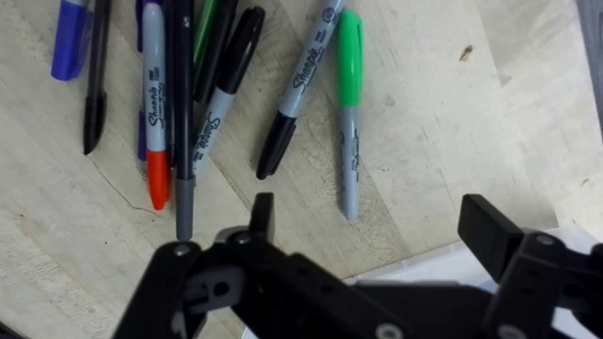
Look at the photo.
Question: Can you tell if the spot at (x=301, y=282) is closer to the camera than the desk near (x=448, y=155)?
Answer: yes

Question: Quick sanity check: the green Sharpie marker near (x=350, y=117) more than 46 centimetres out from the camera?
Answer: no

Question: Compute the depth difference, the spot at (x=144, y=221) minus the spot at (x=246, y=101). Use a full sentence.
Answer: Compared with the spot at (x=246, y=101), the spot at (x=144, y=221) is farther from the lens by 5 centimetres.

Question: Estimate the camera's range to the spot at (x=87, y=46). Use a full sentence.
Answer: Looking through the camera, the spot at (x=87, y=46) is about 21 centimetres away.

Question: Guess how far the spot at (x=578, y=108) is from the lens. Use a full sentence.
Answer: The distance from the camera to the spot at (x=578, y=108) is 20 centimetres.

Question: Depth estimate for the spot at (x=512, y=20), please. Use a full sentence.
Answer: The camera's distance to the spot at (x=512, y=20) comes out to 19 centimetres.

Question: For this image, determine the depth of the spot at (x=453, y=29). Use a full sentence.
Answer: The range from the camera to the spot at (x=453, y=29) is 19 centimetres.

